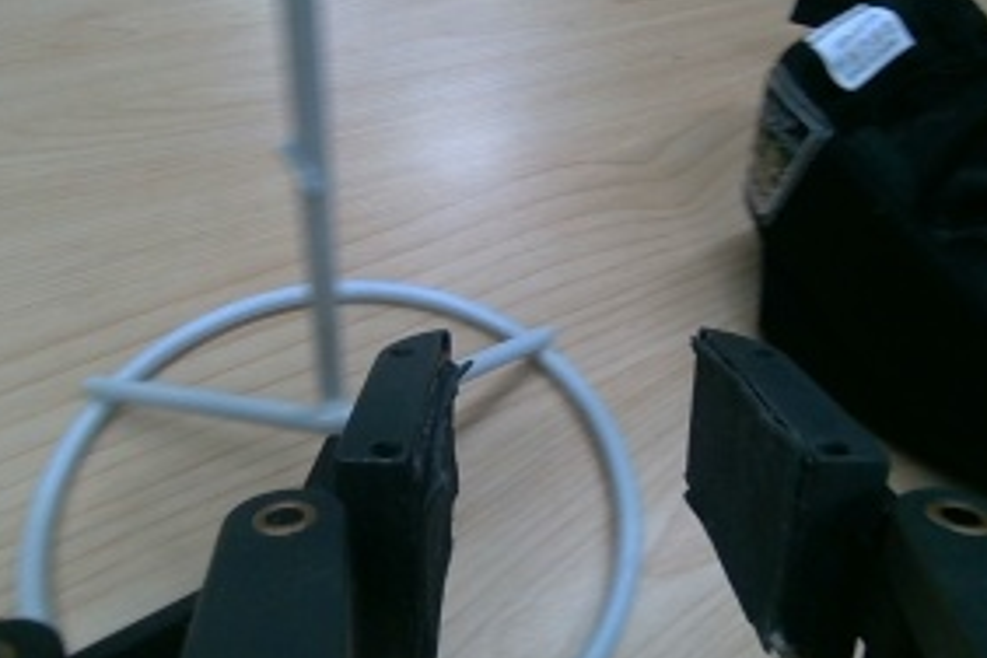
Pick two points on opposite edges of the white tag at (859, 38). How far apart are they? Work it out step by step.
Physical size ≈ 1.8 cm
Opposite edges: (844, 15), (879, 68)
Apparent size = sqrt((879 - 844)^2 + (68 - 15)^2) = 64 px
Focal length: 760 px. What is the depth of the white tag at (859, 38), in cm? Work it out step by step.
Distance = focal length * physical size / apparent size = 760 * 1.8 / 64 = 21.4 cm
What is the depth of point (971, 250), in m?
0.225
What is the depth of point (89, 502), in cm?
17.3
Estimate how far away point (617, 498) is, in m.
0.184
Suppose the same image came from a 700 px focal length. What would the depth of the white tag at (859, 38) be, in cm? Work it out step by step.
Distance = focal length * physical size / apparent size = 700 * 1.8 / 64 = 19.7 cm
